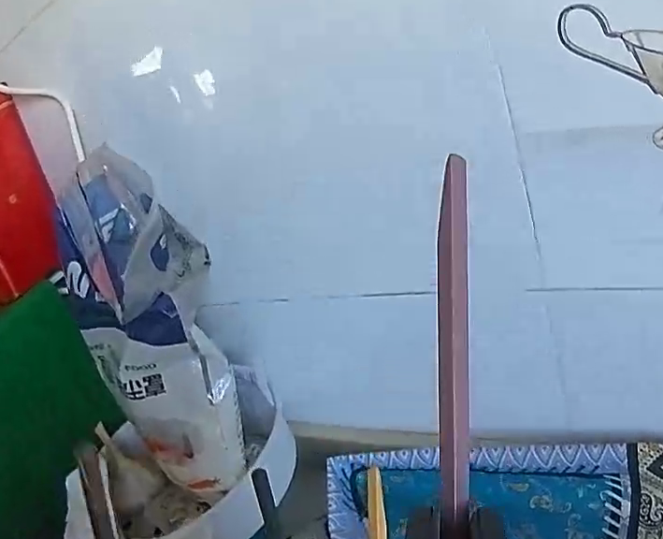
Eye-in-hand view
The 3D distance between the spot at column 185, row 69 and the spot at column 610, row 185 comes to 10.7 in.
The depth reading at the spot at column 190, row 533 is 13.7 in.
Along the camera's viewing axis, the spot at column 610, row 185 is 10.6 in out.
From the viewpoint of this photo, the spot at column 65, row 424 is 18.8 in away.
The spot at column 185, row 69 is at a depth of 14.3 in.
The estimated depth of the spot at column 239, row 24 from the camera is 12.9 in.
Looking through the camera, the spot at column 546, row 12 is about 9.6 in away.
